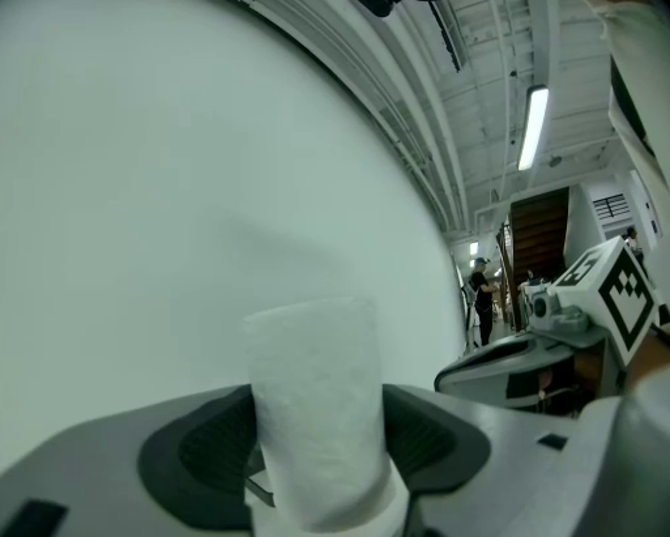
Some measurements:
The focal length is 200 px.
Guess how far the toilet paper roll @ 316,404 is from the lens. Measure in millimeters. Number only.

60

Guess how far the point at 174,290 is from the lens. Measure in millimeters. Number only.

178

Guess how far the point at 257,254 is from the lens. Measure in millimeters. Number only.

286

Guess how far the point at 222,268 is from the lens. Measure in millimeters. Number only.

234

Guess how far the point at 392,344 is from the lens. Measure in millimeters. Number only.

597

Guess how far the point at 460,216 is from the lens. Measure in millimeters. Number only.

2907

